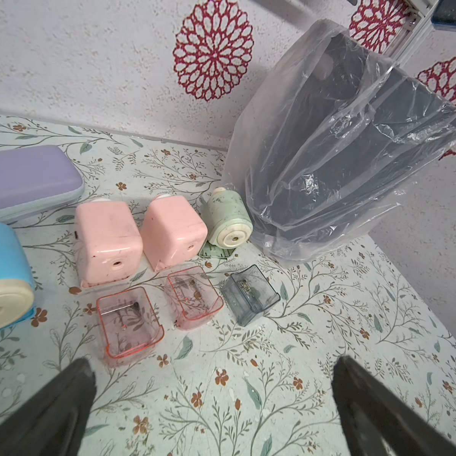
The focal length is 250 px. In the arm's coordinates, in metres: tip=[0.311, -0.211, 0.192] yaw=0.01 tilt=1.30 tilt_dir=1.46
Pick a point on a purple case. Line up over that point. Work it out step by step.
Purple case: pixel (3, 186)
Where the gripper would land: (133, 446)
Error right in the picture ≈ -0.186 m
Error up in the picture ≈ 0.184 m
Picture right, in the arm's axes = (cos(yaw), sin(yaw)) = (cos(0.01), sin(0.01)) = (1.000, 0.010)
Picture up, in the arm's axes = (-sin(yaw), cos(yaw)) = (-0.010, 1.000)
Move = error right * picture right + error up * picture up = -0.186 * (1.000, 0.010) + 0.184 * (-0.010, 1.000) = (-0.188, 0.182) m
New position = tip + move = (0.311, -0.211) + (-0.188, 0.182) = (0.123, -0.029) m
Length of the move = sqrt((-0.188)^2 + 0.182^2) = 0.262 m
Lined up before moving (within 0.02 m)? 0.262 >= 0.02, so no
